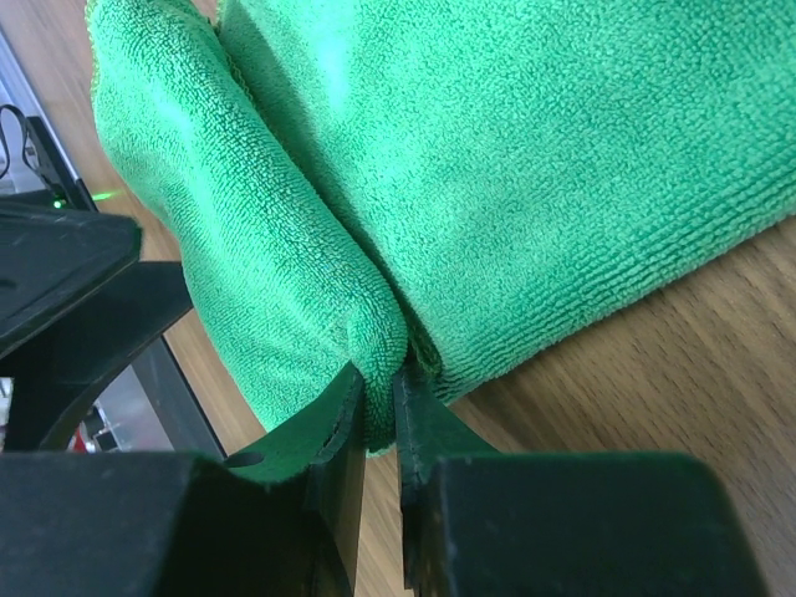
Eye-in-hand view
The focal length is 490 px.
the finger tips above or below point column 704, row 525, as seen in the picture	above
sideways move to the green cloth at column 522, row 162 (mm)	right by 30
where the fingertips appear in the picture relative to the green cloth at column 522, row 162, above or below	below
